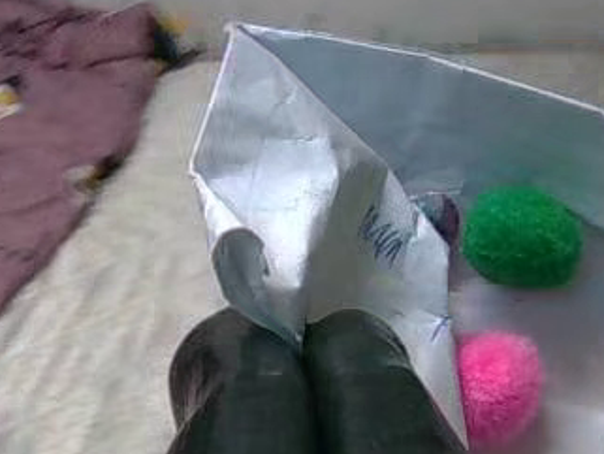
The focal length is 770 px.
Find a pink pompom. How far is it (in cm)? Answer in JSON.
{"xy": [499, 383], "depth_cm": 13.0}
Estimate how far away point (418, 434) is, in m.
0.069
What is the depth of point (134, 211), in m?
0.920
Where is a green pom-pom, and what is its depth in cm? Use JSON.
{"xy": [522, 242], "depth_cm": 12.9}
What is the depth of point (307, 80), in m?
0.119
